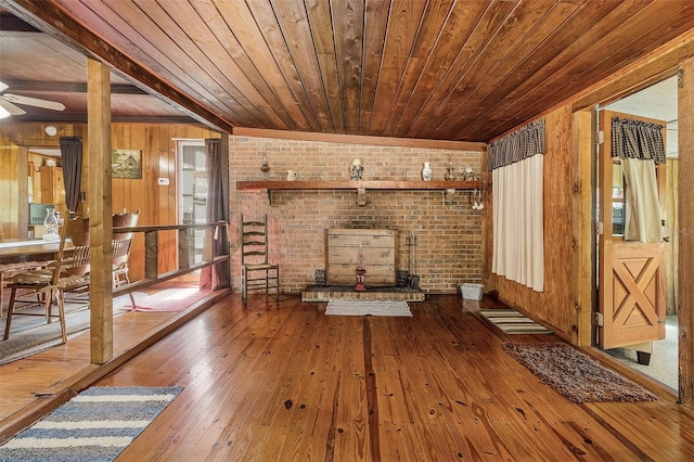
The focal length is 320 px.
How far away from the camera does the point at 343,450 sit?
1.56m

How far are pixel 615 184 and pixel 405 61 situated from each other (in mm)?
2414

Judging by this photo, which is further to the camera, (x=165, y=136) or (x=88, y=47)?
(x=165, y=136)

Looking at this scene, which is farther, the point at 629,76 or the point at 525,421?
the point at 629,76

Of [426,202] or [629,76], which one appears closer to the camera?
[629,76]

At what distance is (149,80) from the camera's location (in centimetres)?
279

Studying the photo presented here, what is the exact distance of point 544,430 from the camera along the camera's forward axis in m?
1.73

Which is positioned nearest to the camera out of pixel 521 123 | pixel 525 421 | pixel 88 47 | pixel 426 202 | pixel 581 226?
pixel 525 421

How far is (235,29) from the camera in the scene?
2.05 metres

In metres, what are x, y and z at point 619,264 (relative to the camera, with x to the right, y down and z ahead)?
(2.45, 0.30, 2.91)

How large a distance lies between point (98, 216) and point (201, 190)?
10.8 ft

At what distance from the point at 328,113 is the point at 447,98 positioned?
4.37ft

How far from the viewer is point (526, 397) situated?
6.72ft

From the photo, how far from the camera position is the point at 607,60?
2.27 metres

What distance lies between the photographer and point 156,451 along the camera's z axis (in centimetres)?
157

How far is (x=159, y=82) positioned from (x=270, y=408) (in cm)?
289

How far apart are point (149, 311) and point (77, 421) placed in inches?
91.1

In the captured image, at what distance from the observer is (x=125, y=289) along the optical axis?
270cm

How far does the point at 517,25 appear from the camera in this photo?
187 centimetres

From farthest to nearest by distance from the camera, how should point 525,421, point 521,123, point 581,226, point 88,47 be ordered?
point 521,123 > point 581,226 > point 88,47 > point 525,421

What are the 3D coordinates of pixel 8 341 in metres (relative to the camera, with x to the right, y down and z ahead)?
(-3.02, 0.98, 2.89)

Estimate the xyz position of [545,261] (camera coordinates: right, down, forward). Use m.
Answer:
(2.10, 0.33, 3.42)

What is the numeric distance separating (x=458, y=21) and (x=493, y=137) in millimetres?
2973
